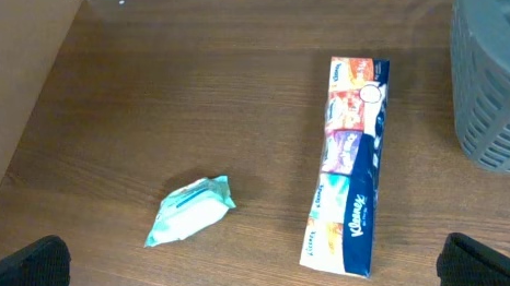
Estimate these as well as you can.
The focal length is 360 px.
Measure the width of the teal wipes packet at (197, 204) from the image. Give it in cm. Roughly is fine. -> I'd put it at 6cm.
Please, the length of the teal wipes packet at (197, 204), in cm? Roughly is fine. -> 11cm or so.
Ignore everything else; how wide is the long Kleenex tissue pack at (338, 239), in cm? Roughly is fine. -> It's about 7cm across.
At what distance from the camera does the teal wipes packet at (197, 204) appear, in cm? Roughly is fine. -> That's 45cm.
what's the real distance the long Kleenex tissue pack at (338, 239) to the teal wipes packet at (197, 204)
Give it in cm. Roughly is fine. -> 18cm or so.
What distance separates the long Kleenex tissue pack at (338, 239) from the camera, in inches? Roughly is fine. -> Maybe 15in.
